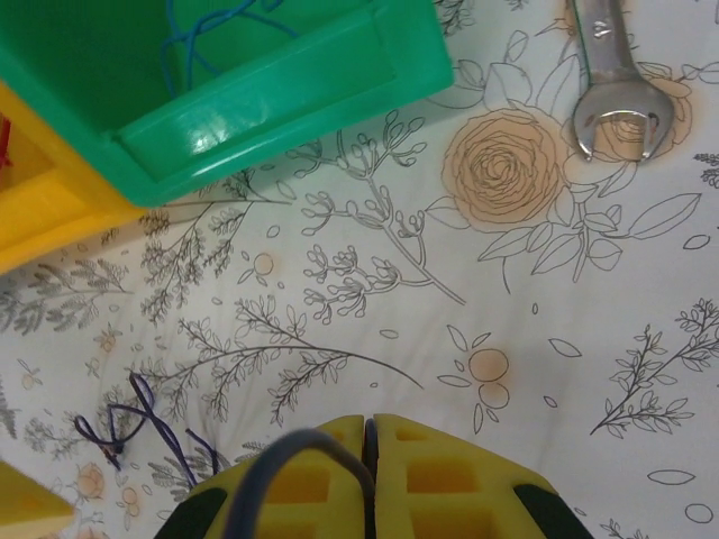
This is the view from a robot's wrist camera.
> Any idea how far the surface at (111, 301) is from the surface at (144, 503), in millimeters?
95
> Along the viewing direction, how far away is the surface at (688, 485), in millimeters?
124
> the depth at the surface at (637, 450), in millimeters?
129
> the surface at (144, 503) further than 300 mm from cam
No.
